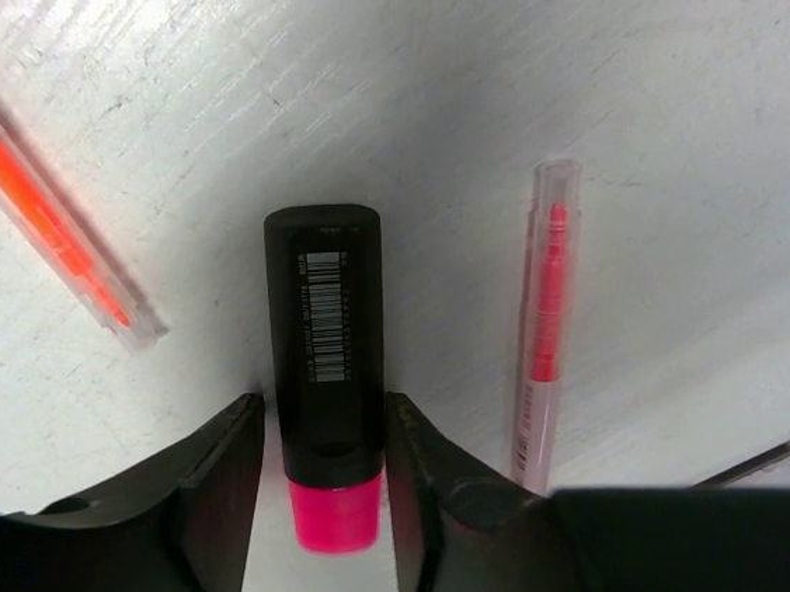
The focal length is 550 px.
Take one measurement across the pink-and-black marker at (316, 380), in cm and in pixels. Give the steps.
Real size ≈ 2.5 cm
Edges: (276, 382), (381, 377)
Size in the image = √((381 − 276)² + (382 − 377)²) = 105 px
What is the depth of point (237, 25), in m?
0.096
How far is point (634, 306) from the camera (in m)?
0.137
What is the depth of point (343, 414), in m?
0.131
